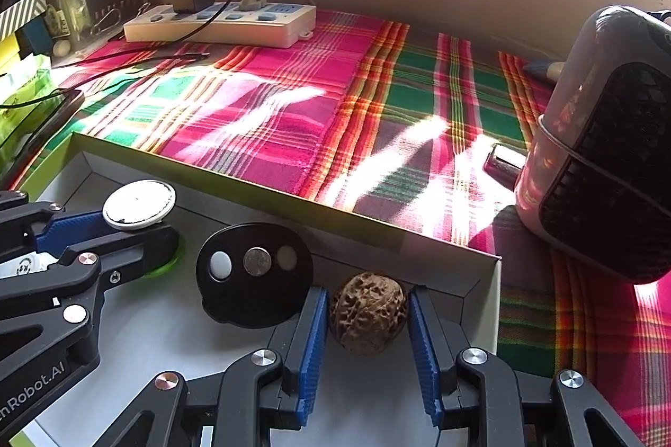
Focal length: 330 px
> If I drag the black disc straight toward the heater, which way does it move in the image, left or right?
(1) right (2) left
1
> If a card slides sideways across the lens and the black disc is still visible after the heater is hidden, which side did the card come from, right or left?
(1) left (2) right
2
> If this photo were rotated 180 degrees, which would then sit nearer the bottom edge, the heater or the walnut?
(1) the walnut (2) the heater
2
